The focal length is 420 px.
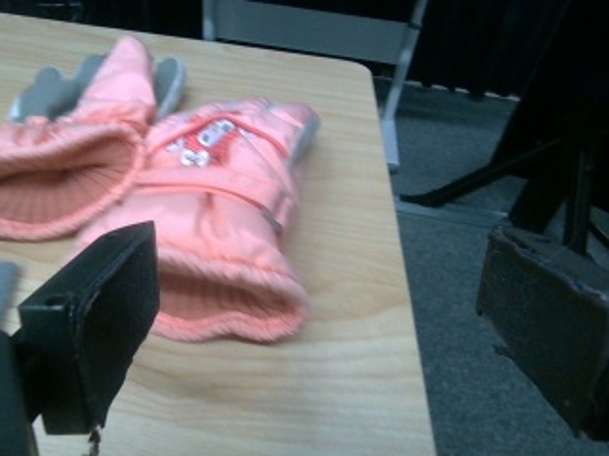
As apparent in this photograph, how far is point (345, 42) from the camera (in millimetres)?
1588

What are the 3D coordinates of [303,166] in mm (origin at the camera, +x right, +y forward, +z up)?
(-1, 296, 44)

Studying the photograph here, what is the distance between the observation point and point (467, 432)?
785mm

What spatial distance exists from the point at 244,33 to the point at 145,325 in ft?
5.62

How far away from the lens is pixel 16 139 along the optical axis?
0.19 m

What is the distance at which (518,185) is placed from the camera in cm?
147.7

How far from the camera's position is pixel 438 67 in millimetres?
2015

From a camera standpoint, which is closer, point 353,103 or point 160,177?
point 160,177

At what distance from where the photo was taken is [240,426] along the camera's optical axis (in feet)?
0.50

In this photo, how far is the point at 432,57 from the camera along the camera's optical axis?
198.9 centimetres

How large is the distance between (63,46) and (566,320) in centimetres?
49.1

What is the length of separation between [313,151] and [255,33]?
4.824ft

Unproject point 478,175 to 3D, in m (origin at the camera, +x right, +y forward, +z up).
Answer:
(0.491, 1.204, 0.149)

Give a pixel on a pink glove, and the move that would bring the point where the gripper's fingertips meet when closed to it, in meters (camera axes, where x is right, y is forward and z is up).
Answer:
(54, 162), offset (-0.122, 0.079, 0.038)

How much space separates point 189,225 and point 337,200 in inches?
5.38

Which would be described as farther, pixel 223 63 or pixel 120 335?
pixel 223 63

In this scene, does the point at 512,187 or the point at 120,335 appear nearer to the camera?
the point at 120,335

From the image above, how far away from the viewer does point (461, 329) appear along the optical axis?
0.96m
